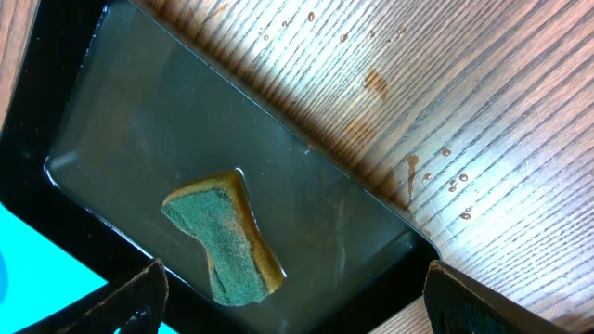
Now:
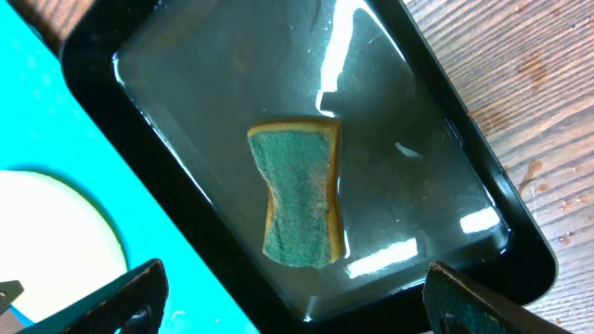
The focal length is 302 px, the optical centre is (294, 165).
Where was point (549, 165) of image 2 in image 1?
[424, 156]
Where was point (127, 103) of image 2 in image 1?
[65, 202]
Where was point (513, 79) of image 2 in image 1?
[363, 94]
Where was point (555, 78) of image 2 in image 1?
[395, 84]
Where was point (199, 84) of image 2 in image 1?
[118, 169]
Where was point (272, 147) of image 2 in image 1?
[183, 210]
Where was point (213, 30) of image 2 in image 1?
[113, 122]
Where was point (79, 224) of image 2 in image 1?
hidden
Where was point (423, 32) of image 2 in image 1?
[276, 77]
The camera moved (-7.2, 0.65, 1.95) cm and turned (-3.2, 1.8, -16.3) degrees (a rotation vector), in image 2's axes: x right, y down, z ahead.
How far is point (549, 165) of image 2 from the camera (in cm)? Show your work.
Match in image 1: (424, 156)
Lens distortion: small
With the camera's turn undone = (424, 156) rotated by (3.2, -1.8, 16.3) degrees = (413, 175)
Parallax in x = 413 − 549 = -136 px
Pixels from centre = 413 − 294 = 119 px
Depth = (focal length × move right − pixels from centre × move ahead) ÷ parallax = (302 × (-7.2) − 119 × 1.95) ÷ (-136) = (-2174.4 − 232.05) ÷ (-136) = -2406.45 ÷ (-136) = 17.7 cm
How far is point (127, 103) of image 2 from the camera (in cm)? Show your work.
Match in image 1: (65, 202)
Lens distortion: small
With the camera's turn undone = (65, 202) rotated by (3.2, -1.8, 16.3) degrees = (51, 117)
Parallax in x = 51 − 127 = -76 px
Pixels from centre = 51 − 294 = -243 px
Depth = (focal length × move right − pixels from centre × move ahead) ÷ parallax = (302 × (-7.2) − (-243) × 1.95) ÷ (-76) = (-2174.4 − (-473.85)) ÷ (-76) = -1700.55 ÷ (-76) = 22.4 cm
